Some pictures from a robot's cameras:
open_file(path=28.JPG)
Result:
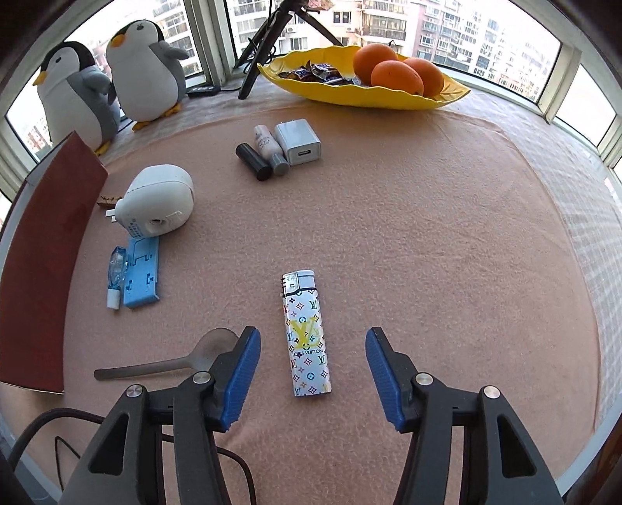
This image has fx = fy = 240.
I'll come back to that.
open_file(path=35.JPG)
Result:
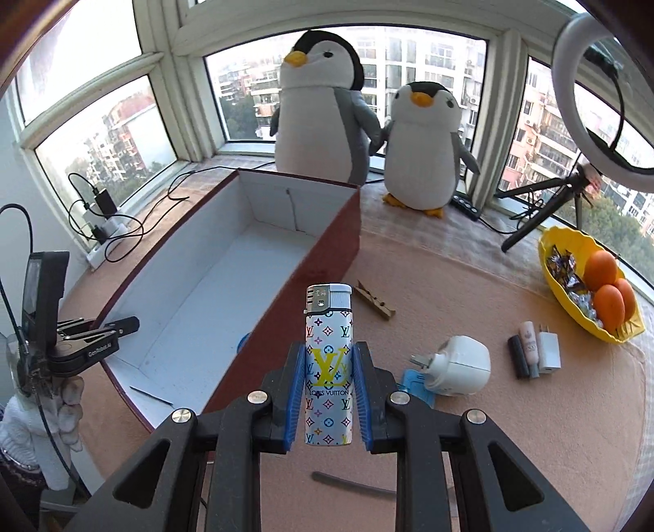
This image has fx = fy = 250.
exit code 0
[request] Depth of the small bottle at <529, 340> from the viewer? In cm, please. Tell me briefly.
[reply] 22.4 cm.
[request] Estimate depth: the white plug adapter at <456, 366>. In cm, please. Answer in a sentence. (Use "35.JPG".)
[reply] The depth is 18.9 cm.
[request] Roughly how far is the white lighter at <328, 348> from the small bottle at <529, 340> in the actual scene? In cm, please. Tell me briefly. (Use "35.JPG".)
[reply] About 26.6 cm, straight-line.
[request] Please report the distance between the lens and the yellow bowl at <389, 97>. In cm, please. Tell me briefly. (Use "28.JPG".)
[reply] Maybe 20.4 cm.
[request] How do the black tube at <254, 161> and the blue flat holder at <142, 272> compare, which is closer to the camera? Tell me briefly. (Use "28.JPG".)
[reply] Looks like the blue flat holder.
